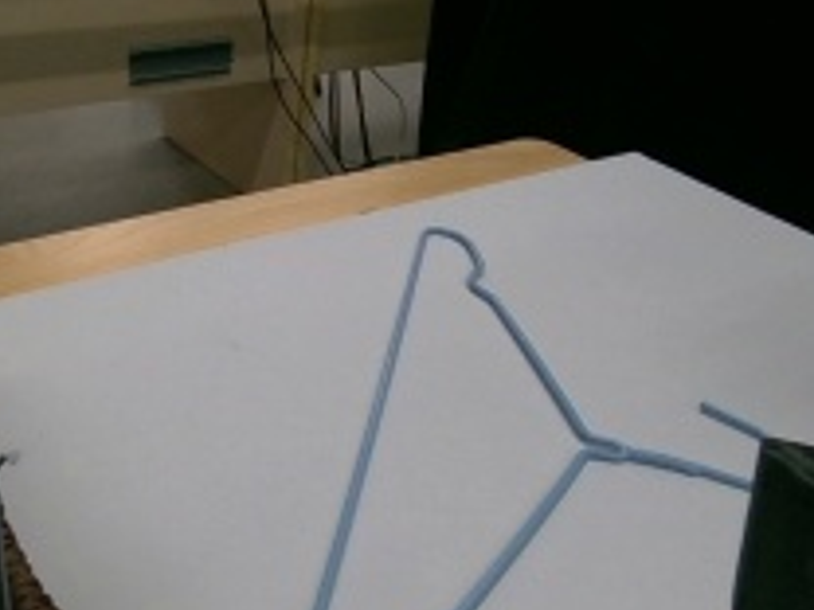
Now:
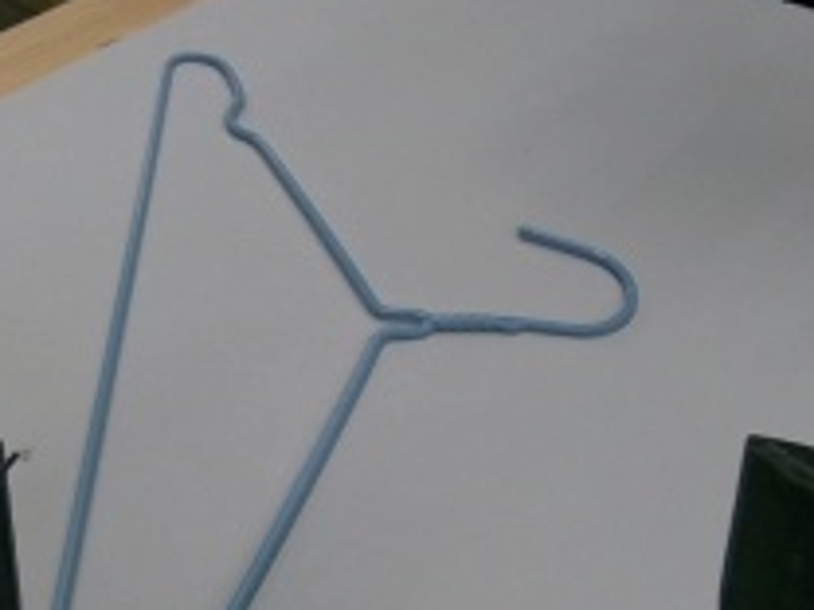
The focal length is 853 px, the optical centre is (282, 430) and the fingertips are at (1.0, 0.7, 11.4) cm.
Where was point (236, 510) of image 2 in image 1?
[467, 545]
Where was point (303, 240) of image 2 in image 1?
[526, 375]
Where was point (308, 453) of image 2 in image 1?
[525, 520]
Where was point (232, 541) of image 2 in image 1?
[463, 565]
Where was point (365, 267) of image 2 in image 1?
[576, 403]
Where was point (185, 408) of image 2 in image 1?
[429, 469]
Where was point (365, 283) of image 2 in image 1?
[576, 414]
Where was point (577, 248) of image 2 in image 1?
[746, 426]
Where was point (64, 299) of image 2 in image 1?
[337, 376]
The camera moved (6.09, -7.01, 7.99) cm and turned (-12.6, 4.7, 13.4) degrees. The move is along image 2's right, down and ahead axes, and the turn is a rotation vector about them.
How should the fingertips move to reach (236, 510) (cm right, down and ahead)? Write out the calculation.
Same point in image 1: (467, 545)
Lens distortion: small
Corrected for the turn = (467, 545) rotated by (12.6, -4.7, -13.4) degrees = (395, 321)
Disparity in y = 321 − 510 = -189 px
Pixels from centre = 321 − 430 = -109 px
Depth = (focal length × move down − pixels from centre × move ahead) ÷ disparity = (853 × (-7.01) − (-109) × 7.99) ÷ (-189) = (-5979.53 − (-870.91)) ÷ (-189) = -5108.62 ÷ (-189) = 27.0 cm
Right of the camera = (x − centre x) × depth ÷ focal length = (236 − 282) × 27.0 ÷ 853 = -1.5 cm
Down from the camera = (y − centre y) × depth ÷ focal length = (510 − 430) × 27.0 ÷ 853 = 2.5 cm
Offset = (right, down, depth) − fingertips = (-1.5, 2.5, 27.0) − (1.0, 0.7, 11.4) = (-2.5, 1.8, 15.6) cm
Between the fingers? no
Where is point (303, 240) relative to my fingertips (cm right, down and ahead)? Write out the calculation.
Same point in image 1: (526, 375)
Lens distortion: small
Corrected for the turn = (526, 375) rotated by (12.6, -4.7, -13.4) degrees = (420, 136)
Disparity in x = 420 − 303 = 117 px
Pixels from centre = 420 − 282 = 138 px
Depth = (focal length × move right − pixels from centre × move ahead) ÷ disparity = (853 × 6.09 − 138 × 7.99) ÷ 117 = (5194.77 − 1102.62) ÷ 117 = 4092.15 ÷ 117 = 35.0 cm
Right of the camera = (x − centre x) × depth ÷ focal length = (303 − 282) × 35.0 ÷ 853 = 0.9 cm
Down from the camera = (y − centre y) × depth ÷ focal length = (240 − 430) × 35.0 ÷ 853 = -7.8 cm
Offset = (right, down, depth) − fingertips = (0.9, -7.8, 35.0) − (1.0, 0.7, 11.4) = (-0.1, -8.5, 23.6) cm
Between the fingers? no
